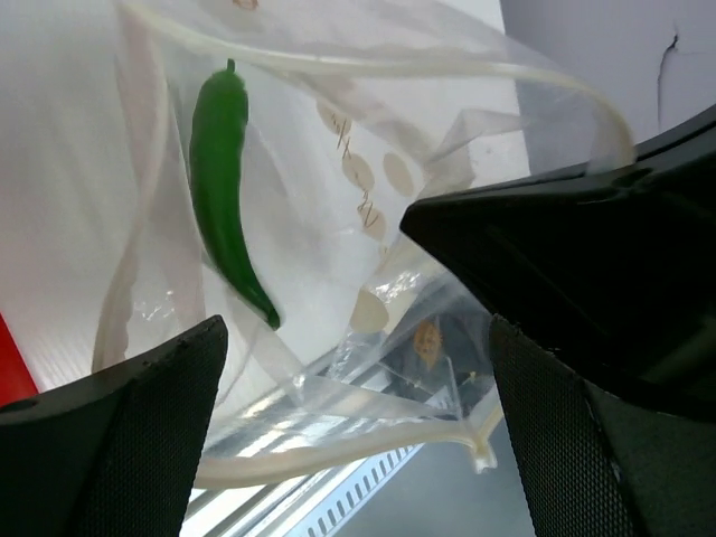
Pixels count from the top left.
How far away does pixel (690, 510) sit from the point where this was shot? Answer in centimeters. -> 6 cm
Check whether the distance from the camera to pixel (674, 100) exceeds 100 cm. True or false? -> false
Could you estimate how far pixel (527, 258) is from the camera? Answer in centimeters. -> 14 cm
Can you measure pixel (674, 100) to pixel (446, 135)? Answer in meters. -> 0.28 m
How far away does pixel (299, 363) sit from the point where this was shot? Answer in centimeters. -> 36 cm
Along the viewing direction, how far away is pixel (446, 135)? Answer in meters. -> 0.48 m
